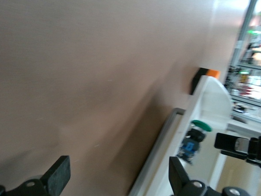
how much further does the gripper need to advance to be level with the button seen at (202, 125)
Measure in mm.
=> 146 mm.
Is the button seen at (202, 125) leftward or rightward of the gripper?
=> Right, I think.
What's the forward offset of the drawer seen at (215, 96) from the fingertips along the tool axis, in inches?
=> 7.0 in from the fingertips.
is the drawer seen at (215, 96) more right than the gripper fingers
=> Yes.
